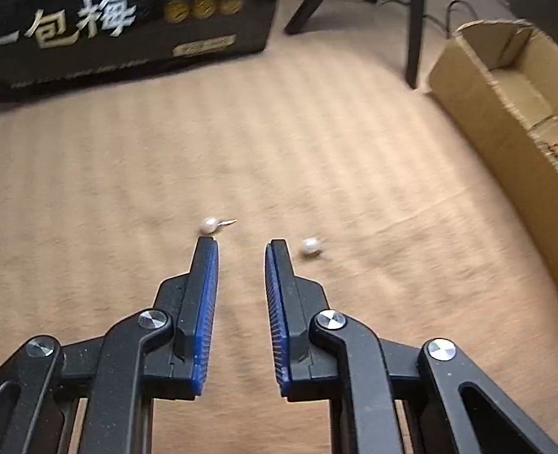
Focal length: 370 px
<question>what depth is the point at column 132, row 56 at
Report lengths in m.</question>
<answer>approximately 0.221 m</answer>
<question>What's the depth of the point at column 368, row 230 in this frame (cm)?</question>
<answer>approximately 22.1 cm</answer>
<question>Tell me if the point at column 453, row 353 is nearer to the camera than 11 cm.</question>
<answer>yes</answer>
